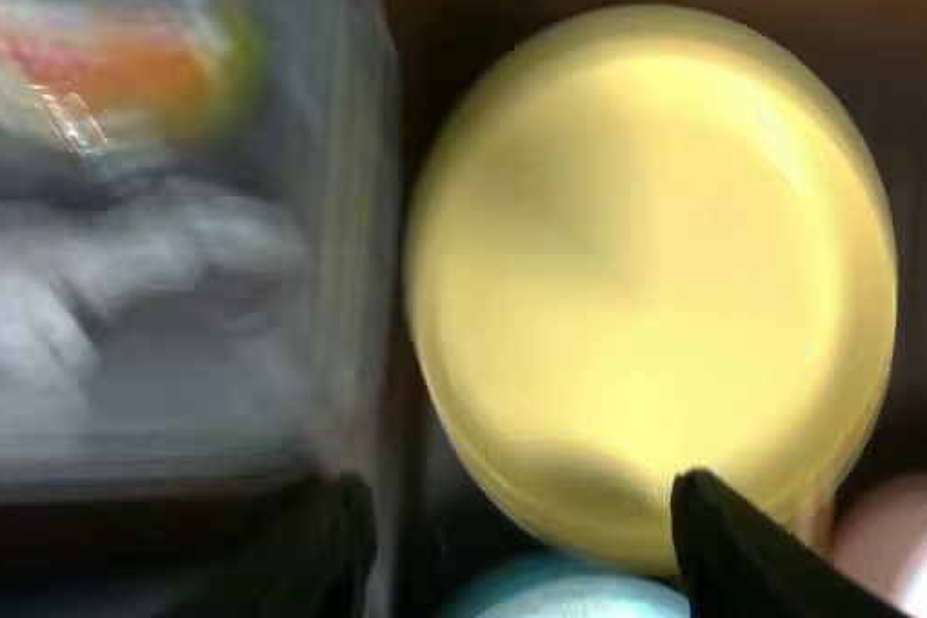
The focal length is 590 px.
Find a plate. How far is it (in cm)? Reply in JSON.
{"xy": [649, 275], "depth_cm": 22.3}
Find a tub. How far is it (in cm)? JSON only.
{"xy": [149, 328], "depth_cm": 18.6}
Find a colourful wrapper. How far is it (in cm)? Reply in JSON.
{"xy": [106, 55], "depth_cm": 18.2}
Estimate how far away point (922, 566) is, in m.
0.194
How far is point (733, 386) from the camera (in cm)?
22.9
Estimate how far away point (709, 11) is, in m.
0.230
